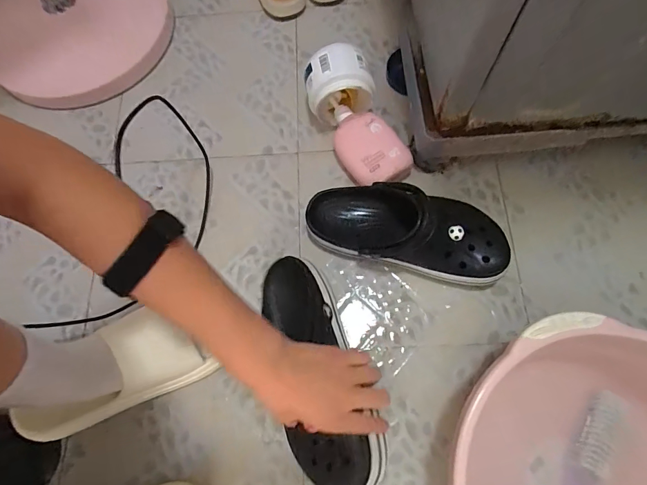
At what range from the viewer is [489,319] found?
0.516 meters

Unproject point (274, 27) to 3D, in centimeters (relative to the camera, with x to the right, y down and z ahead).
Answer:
(-8.8, -38.4, 69.0)

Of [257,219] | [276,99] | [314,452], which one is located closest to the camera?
[314,452]

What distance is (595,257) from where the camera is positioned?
21.09 inches

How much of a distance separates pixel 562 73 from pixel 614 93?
79 mm

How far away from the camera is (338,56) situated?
55.4 centimetres

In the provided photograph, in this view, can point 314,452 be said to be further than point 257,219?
No

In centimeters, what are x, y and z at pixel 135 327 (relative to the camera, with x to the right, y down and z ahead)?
(-22.2, 10.0, 45.6)

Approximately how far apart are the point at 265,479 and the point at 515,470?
0.293 metres

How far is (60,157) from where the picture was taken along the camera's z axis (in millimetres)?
250

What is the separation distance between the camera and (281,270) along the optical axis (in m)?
0.494

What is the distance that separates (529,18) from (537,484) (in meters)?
0.488

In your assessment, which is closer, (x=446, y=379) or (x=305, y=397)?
(x=305, y=397)

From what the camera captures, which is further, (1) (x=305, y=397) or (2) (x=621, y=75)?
(2) (x=621, y=75)

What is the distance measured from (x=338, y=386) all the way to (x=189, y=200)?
0.380 meters

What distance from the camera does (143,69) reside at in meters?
0.655

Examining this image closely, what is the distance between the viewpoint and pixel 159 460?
492mm

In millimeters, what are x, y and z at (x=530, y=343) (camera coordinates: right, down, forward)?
(202, 98, 377)

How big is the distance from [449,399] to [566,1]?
1.438 feet

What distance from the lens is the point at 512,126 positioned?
1.654ft

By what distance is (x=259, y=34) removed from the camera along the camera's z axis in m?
0.689

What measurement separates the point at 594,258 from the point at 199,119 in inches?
24.83

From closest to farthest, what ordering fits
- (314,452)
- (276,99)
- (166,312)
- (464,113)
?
(166,312)
(314,452)
(464,113)
(276,99)
